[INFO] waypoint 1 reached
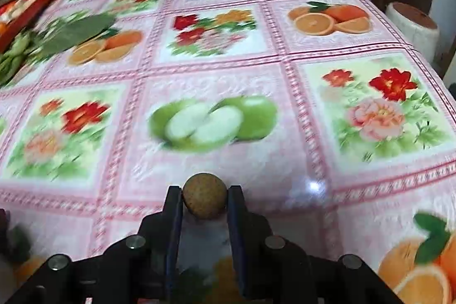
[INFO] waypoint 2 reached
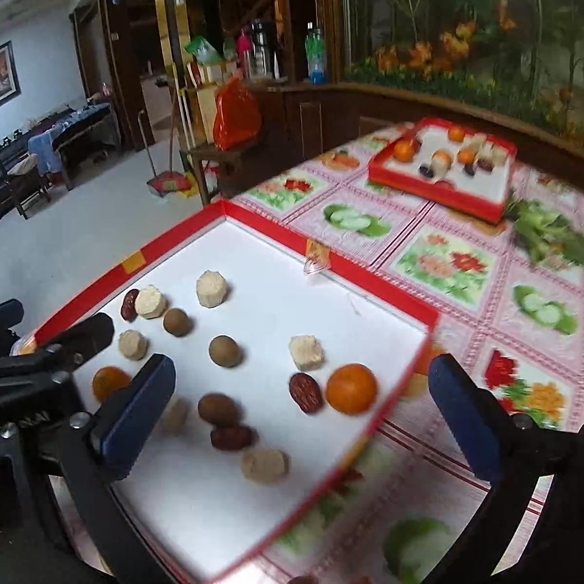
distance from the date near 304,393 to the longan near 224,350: 6.4cm
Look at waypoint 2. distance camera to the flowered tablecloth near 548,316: 22.1cm
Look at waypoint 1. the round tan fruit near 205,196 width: 2.0cm
